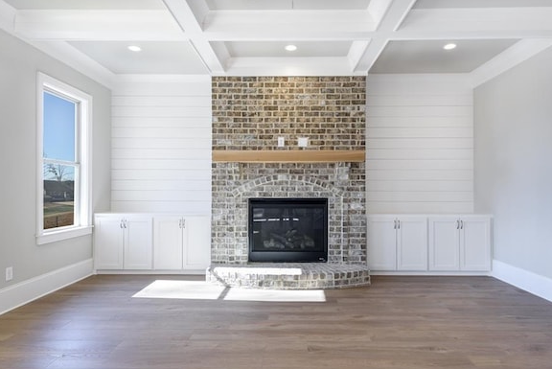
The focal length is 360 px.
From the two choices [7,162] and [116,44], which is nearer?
[7,162]

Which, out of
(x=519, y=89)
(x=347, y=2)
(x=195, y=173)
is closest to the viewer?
(x=347, y=2)

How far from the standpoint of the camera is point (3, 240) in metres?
3.42

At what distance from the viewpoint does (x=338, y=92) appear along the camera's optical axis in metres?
4.75

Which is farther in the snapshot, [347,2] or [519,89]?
[519,89]

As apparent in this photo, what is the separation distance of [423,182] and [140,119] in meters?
4.27

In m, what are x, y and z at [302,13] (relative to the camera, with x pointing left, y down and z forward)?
(-0.26, -1.65, 3.46)

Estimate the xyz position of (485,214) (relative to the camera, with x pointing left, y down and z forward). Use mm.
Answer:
(-2862, 406, 4798)

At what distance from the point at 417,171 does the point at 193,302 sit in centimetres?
360

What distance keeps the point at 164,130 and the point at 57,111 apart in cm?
136

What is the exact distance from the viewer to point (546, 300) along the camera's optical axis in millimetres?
3672

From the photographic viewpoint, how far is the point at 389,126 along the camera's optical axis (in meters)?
5.23

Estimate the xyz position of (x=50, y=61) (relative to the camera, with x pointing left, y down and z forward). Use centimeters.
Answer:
(253, -138, 410)

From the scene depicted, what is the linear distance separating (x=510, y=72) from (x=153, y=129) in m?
4.83

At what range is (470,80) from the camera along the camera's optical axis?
5.13 metres

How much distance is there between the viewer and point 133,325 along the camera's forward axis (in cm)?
308

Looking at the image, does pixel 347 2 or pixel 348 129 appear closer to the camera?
pixel 347 2

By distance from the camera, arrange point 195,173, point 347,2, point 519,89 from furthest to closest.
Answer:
point 195,173 > point 519,89 > point 347,2

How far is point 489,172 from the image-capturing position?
15.7 feet

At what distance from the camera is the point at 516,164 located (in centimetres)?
422

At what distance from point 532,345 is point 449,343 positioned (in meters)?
0.61

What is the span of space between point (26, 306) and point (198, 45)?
316 cm

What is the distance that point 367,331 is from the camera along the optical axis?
2909 mm
